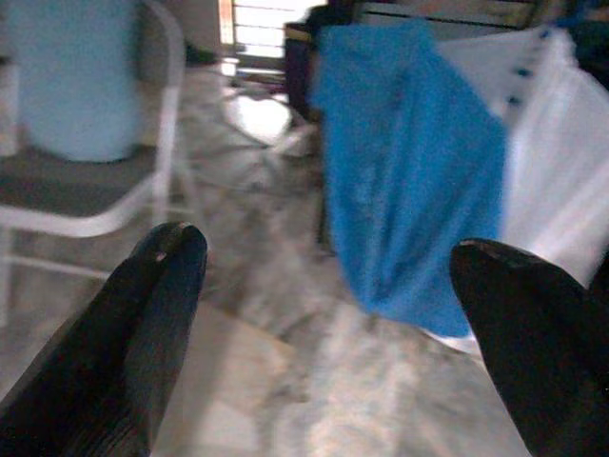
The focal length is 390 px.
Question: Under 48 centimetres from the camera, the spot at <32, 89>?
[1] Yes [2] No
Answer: [2] No

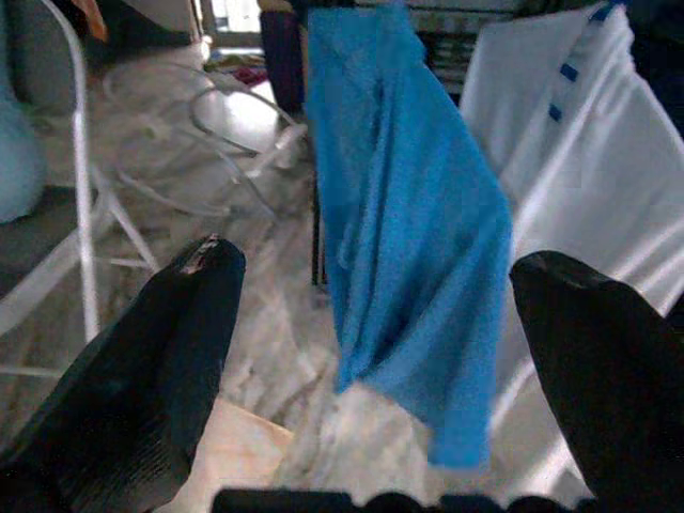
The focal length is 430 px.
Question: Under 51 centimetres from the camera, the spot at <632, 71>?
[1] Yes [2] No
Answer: [1] Yes

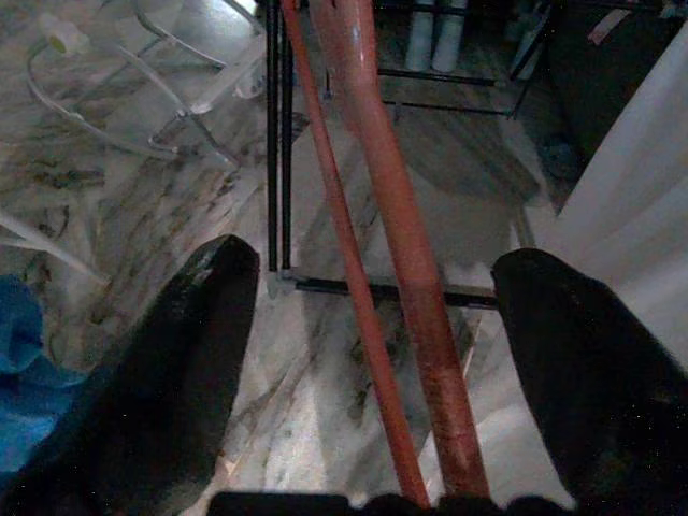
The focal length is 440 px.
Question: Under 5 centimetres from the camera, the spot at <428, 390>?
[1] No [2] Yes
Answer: [1] No

